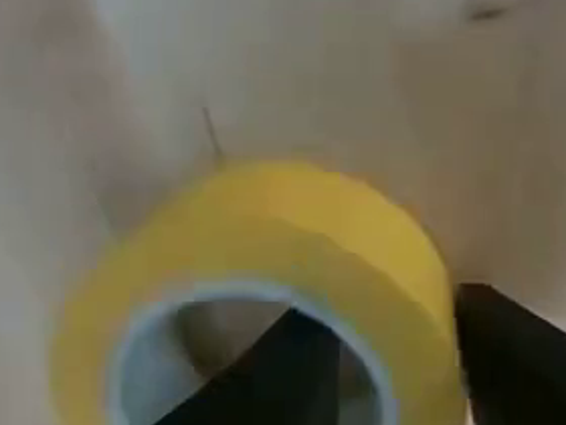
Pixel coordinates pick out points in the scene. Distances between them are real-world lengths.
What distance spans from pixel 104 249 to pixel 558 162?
7.8cm

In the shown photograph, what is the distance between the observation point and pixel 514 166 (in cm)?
9.7

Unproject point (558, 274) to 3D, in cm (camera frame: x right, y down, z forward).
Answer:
(4.4, 1.0, 10.2)

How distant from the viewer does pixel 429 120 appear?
98mm

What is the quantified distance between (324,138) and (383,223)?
0.69 inches

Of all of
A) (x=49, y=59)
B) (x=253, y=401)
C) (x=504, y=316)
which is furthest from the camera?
(x=49, y=59)

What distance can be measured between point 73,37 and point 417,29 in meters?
0.054

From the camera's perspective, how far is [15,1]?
0.108 metres

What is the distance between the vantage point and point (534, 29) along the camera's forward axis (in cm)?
9.0

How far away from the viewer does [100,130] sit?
0.112m

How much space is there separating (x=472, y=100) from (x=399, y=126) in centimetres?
1.2

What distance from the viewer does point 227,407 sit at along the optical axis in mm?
67

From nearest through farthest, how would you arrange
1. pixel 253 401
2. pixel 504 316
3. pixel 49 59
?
pixel 253 401, pixel 504 316, pixel 49 59

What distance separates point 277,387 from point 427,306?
0.025m

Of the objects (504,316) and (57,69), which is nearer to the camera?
(504,316)

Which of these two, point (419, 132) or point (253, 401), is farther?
point (419, 132)

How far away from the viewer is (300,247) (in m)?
0.085

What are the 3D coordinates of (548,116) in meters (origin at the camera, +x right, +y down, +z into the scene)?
(0.039, -0.014, 0.093)

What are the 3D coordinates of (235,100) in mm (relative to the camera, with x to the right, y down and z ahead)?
(-7, -18, 104)

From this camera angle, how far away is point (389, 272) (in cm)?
8.4

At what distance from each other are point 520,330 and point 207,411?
0.139 feet

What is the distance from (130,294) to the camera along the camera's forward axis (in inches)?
3.69
